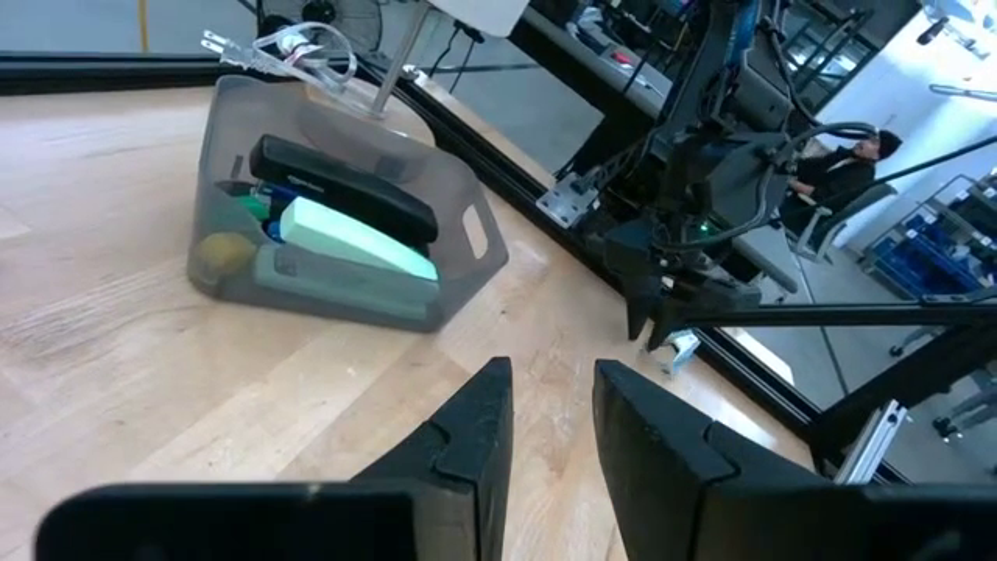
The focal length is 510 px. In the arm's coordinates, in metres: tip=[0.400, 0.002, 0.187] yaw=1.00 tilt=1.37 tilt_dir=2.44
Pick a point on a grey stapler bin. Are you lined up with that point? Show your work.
Grey stapler bin: pixel (246, 270)
Going straight down, the gripper lands: below the picture
Gap right in the picture ≈ -0.093 m
Gap up in the picture ≈ 0.172 m
Picture right, in the arm's axes = (cos(yaw), sin(yaw)) = (cos(1.00), sin(1.00)) = (0.540, 0.841)
Picture up, in the arm's axes = (-sin(yaw), cos(yaw)) = (-0.841, 0.540)
Move = gap right * picture right + gap up * picture up = -0.093 * (0.540, 0.841) + 0.172 * (-0.841, 0.540) = (-0.195, 0.015) m
New position = tip + move = (0.400, 0.002) + (-0.195, 0.015) = (0.205, 0.017) m
Length of the move = sqrt((-0.195)^2 + 0.015^2) = 0.196 m
Lined up (within 0.02 m)? 0.196 >= 0.02, so no
